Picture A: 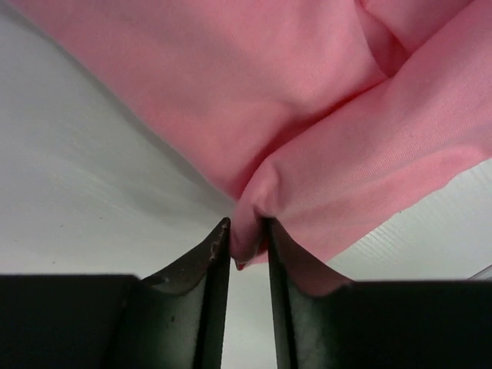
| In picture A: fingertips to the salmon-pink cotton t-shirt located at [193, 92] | 68 mm |
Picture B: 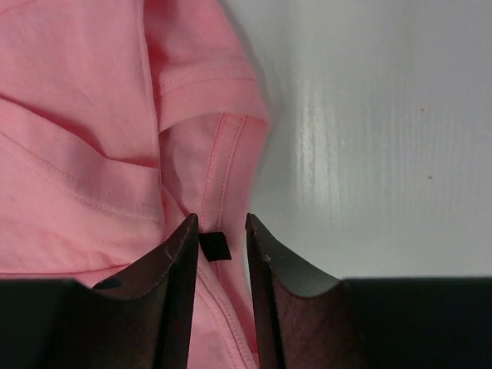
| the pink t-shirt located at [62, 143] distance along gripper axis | 30 mm |
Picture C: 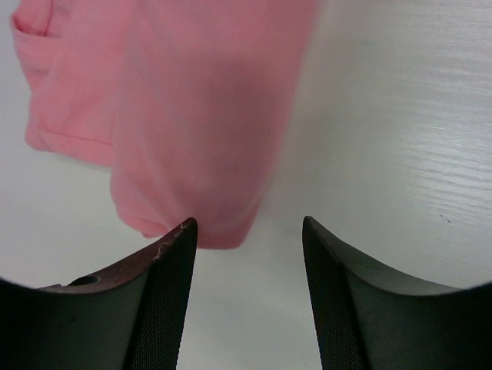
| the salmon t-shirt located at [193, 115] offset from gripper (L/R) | Left: 24 mm |
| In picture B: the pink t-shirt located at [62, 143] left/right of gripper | Left |
